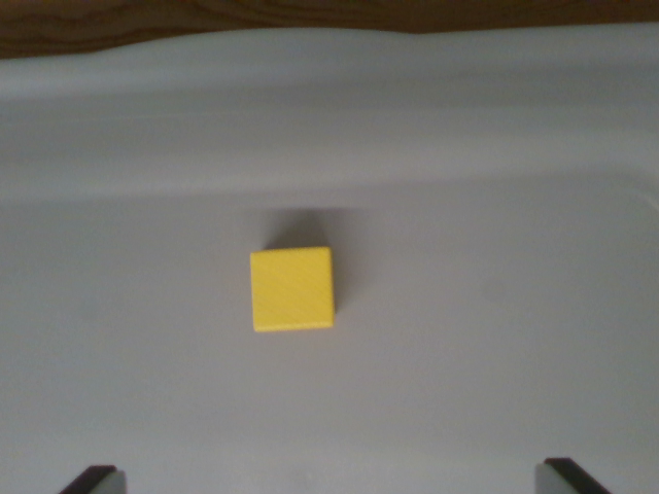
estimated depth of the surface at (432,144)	37.8 centimeters.
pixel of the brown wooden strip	(206,21)
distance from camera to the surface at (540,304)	38.1 centimeters.
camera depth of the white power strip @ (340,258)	White power strip not found.
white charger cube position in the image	Not in this picture.
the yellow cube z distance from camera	33.8 centimeters.
